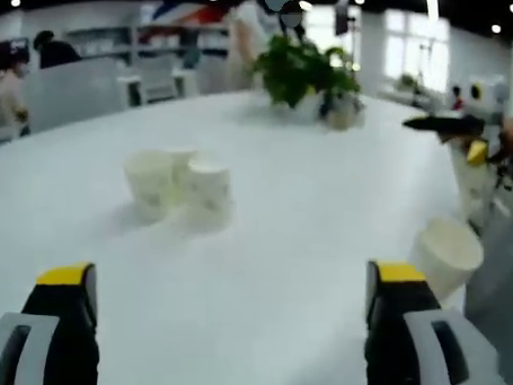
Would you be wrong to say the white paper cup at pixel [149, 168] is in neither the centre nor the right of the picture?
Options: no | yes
no
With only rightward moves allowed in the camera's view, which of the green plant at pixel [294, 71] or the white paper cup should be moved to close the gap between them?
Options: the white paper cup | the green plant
the white paper cup
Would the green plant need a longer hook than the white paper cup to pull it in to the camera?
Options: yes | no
yes
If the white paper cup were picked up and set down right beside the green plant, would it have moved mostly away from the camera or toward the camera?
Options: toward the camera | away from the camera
away from the camera
